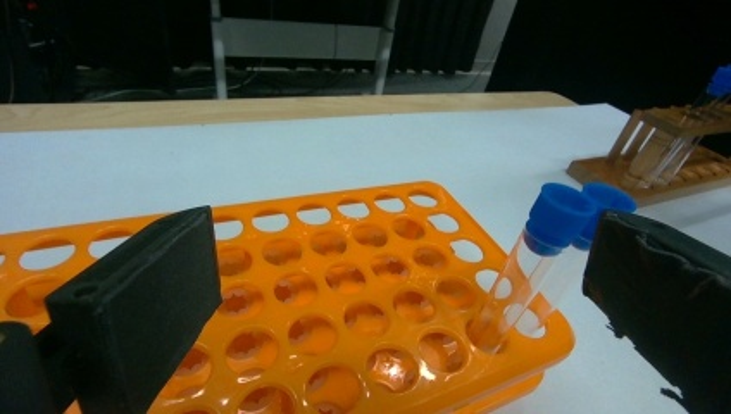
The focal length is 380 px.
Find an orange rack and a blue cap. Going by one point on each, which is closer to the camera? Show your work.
Orange rack: at (333, 337), depth ≈ 14.4 cm
Blue cap: at (562, 211), depth ≈ 10.8 cm
Comparison: 10.8 < 14.4
Closer to the camera: blue cap
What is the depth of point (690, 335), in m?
0.06
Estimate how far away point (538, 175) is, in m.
0.37
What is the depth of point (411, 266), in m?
0.18
